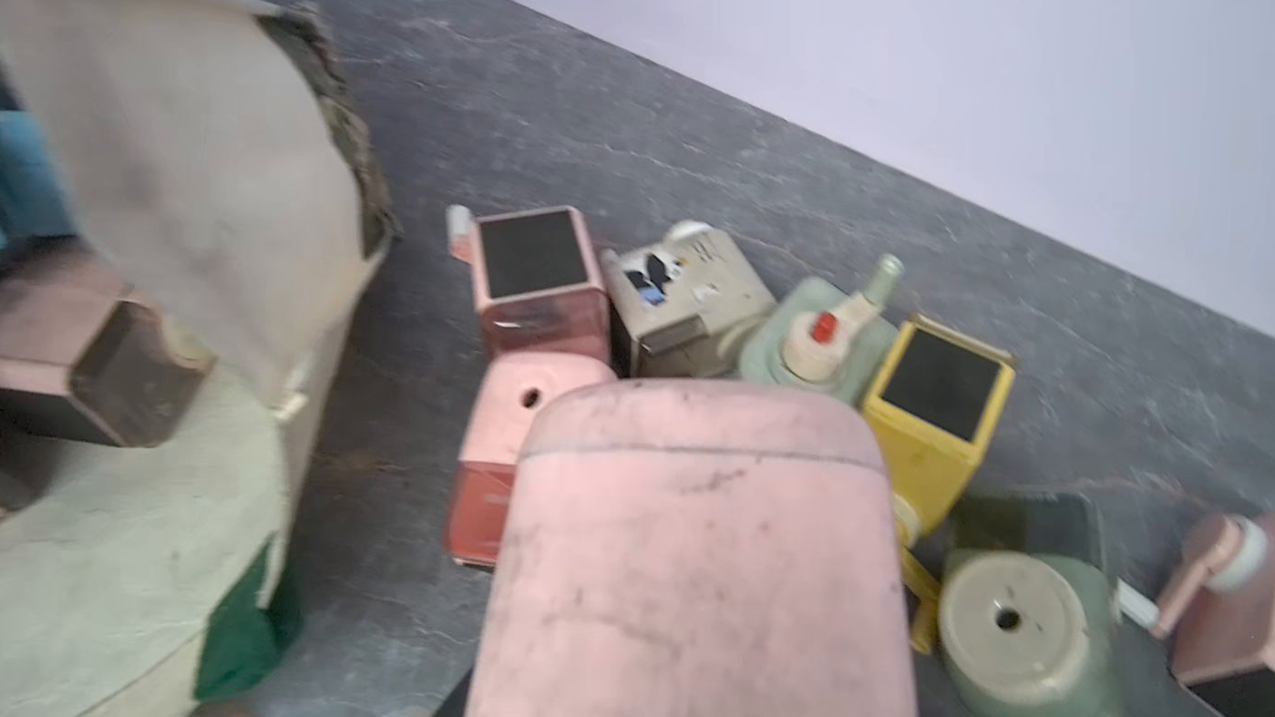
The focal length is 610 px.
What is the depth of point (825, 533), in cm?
7.3
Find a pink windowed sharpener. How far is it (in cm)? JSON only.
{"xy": [539, 287], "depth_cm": 26.3}
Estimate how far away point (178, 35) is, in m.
0.188
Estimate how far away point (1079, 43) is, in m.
0.354
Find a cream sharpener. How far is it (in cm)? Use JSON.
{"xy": [691, 297], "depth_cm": 31.2}
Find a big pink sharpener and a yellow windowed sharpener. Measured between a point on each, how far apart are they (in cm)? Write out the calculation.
Big pink sharpener: pixel (691, 579), depth ≈ 6.9 cm
Yellow windowed sharpener: pixel (937, 408), depth ≈ 24.1 cm
Difference in the image plane ≈ 10.1 cm
Depth difference = 24.1 − 6.9 = 17.2 cm
Total distance = √(difference in the image plane² + depth difference²) = √(10.1² + 17.2²) = 19.9 cm
